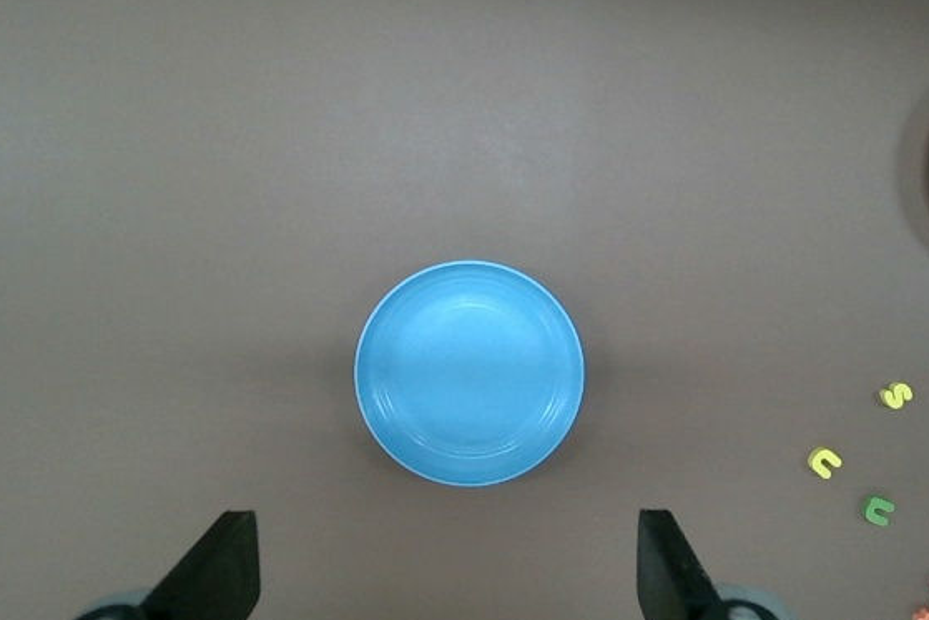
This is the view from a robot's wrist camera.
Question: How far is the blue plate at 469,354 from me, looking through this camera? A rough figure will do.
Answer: 23 inches

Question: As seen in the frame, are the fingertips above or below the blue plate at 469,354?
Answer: below

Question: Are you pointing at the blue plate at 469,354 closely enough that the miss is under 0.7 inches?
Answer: no

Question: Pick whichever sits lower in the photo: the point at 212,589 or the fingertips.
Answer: the point at 212,589

